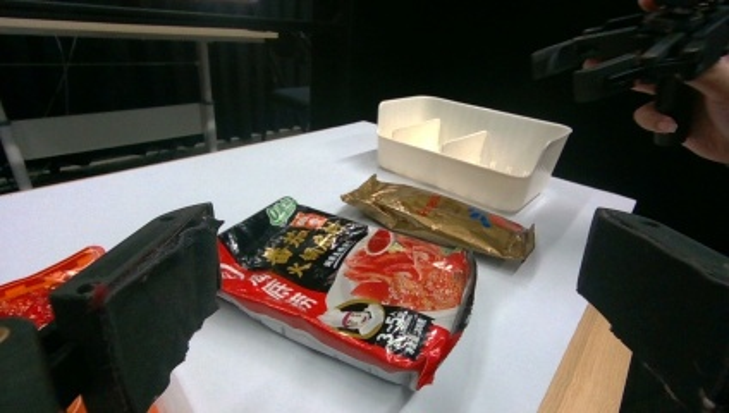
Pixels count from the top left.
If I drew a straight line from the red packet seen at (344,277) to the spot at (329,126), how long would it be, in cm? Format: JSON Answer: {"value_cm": 149.8}
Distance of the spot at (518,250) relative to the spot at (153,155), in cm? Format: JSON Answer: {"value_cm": 224.9}
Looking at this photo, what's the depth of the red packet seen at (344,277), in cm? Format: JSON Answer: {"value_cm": 27.7}
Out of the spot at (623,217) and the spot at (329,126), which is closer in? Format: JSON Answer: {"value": "spot at (623,217)"}
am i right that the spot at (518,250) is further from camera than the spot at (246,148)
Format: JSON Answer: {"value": false}
